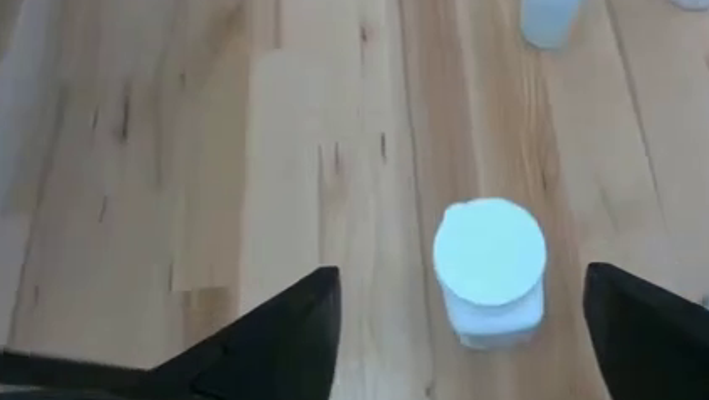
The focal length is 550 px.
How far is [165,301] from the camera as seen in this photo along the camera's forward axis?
11.93 inches

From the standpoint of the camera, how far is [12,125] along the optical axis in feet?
1.234

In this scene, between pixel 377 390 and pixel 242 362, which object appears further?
pixel 377 390

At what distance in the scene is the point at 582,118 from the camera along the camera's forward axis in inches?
11.18

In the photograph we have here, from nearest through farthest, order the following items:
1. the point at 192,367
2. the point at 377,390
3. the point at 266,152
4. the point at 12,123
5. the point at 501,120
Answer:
the point at 192,367
the point at 377,390
the point at 501,120
the point at 266,152
the point at 12,123

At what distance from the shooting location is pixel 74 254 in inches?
12.90

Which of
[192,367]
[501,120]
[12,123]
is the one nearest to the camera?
[192,367]

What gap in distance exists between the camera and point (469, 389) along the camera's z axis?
0.818 feet

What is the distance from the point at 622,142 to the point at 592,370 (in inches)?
4.68

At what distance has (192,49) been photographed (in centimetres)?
36.6

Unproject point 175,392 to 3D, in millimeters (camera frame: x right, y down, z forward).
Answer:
(-19, 21, 61)

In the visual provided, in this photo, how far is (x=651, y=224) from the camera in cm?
25.5

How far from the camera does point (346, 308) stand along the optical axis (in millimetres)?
278

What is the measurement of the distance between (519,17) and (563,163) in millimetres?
99

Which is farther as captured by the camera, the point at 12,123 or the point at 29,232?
the point at 12,123

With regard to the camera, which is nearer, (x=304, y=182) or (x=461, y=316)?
(x=461, y=316)

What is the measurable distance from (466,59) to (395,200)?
0.316ft

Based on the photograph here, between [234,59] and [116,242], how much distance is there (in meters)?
0.131

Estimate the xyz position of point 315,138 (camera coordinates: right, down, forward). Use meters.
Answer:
(-0.022, -0.036, 0.319)

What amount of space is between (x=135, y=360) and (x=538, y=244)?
8.67 inches

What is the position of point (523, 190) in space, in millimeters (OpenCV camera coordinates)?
(89, -5, 277)

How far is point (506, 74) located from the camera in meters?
0.304

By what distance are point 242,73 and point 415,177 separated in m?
0.134
